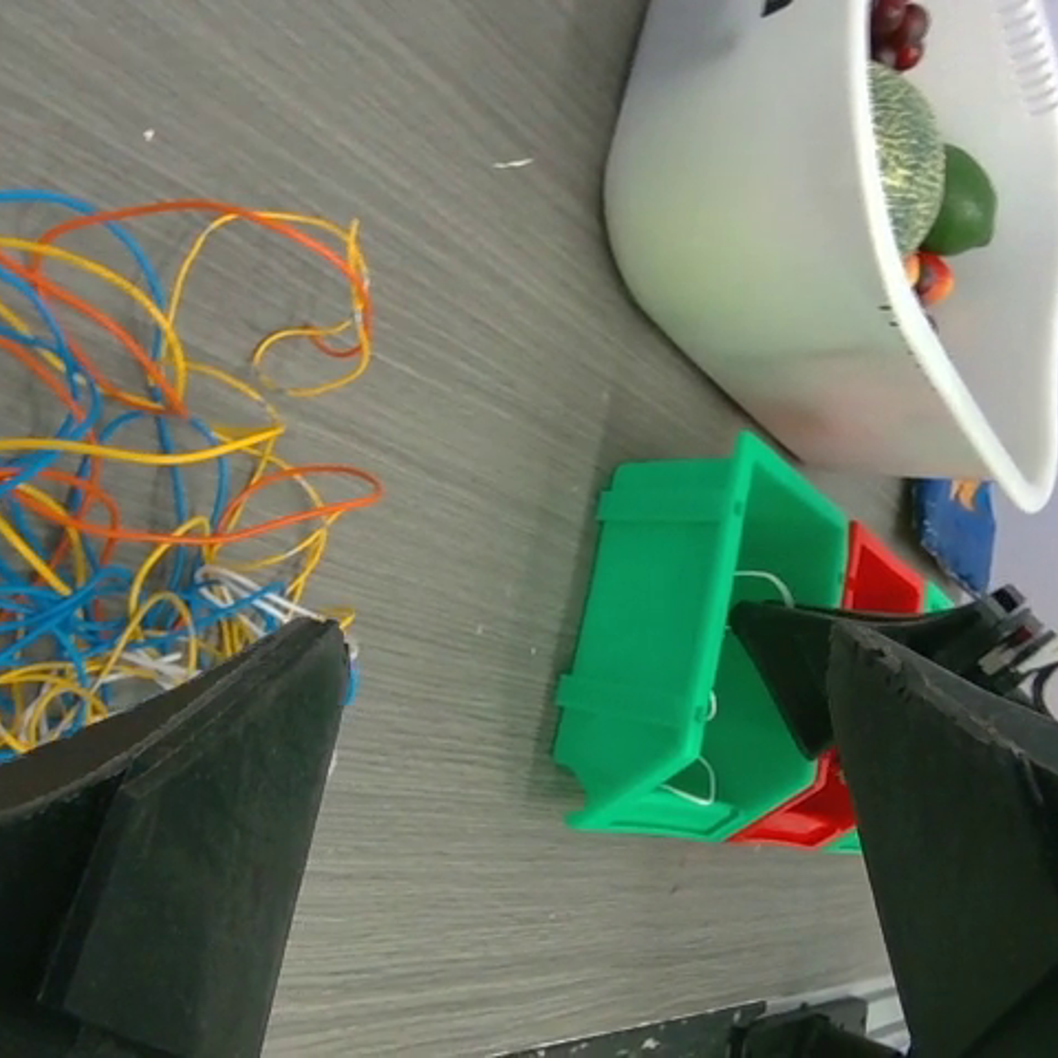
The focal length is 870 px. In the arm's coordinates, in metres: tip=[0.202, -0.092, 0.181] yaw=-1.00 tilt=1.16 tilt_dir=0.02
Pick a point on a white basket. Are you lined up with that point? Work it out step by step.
White basket: at (746, 208)
Spot straight below the gripper: (170, 605)
Gap right in the picture ~ 0.200 m
Gap up in the picture ~ 0.157 m
Picture right, in the arm's axes = (cos(yaw), sin(yaw)) = (cos(-1.00), sin(-1.00)) = (0.540, -0.841)
Picture up, in the arm's axes = (-sin(yaw), cos(yaw)) = (0.841, 0.540)
Move = gap right * picture right + gap up * picture up = 0.200 * (0.540, -0.841) + 0.157 * (0.841, 0.540) = (0.240, -0.083) m
Target = tip + move = (0.202, -0.092) + (0.240, -0.083) = (0.442, -0.175) m
Length of the move = sqrt(0.240**2 + (-0.083)**2) = 0.254 m
Lined up (within 0.02 m)? 0.254 >= 0.02, so no
